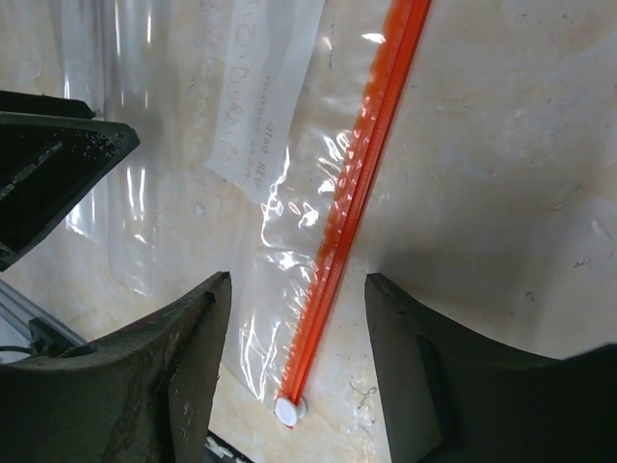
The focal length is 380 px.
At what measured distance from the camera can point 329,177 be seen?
0.154 m

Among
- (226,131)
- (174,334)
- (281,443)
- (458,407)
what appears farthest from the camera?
(281,443)

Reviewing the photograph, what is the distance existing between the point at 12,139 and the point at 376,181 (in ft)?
0.500

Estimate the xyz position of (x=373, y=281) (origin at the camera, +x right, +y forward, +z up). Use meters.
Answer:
(0.024, 0.139, -0.017)

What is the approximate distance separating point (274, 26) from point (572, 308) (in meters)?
0.147

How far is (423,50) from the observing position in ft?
0.395

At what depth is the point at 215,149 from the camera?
19.3cm

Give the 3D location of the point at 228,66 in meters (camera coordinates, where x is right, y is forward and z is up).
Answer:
(-0.037, 0.173, 0.078)

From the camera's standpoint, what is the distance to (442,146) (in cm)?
12.4

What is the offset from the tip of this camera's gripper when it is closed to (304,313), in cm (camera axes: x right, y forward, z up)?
(0.2, 3.2, -1.7)

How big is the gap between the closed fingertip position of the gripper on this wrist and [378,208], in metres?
0.043

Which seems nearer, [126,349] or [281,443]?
[126,349]

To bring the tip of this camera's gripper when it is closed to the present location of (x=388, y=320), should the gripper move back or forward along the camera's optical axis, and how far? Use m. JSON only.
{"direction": "back", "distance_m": 0.036}

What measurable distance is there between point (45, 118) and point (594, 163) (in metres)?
0.206

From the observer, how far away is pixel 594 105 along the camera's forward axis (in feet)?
0.321

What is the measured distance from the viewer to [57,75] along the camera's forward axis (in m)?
0.282

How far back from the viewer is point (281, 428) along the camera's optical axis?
0.216 meters

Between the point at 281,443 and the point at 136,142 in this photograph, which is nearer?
the point at 136,142

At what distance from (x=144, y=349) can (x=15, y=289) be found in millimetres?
575

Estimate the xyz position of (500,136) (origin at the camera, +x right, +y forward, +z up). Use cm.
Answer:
(5.8, 11.3, 3.0)

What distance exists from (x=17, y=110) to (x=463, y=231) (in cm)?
26.3

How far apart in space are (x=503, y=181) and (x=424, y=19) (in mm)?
57

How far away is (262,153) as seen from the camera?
17.3 cm

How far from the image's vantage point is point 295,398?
196mm

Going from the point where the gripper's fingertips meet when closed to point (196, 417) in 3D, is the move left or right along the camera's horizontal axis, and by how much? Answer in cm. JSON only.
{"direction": "left", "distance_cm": 2.7}

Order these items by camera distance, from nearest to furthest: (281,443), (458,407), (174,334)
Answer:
1. (458,407)
2. (174,334)
3. (281,443)

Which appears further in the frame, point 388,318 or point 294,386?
point 294,386
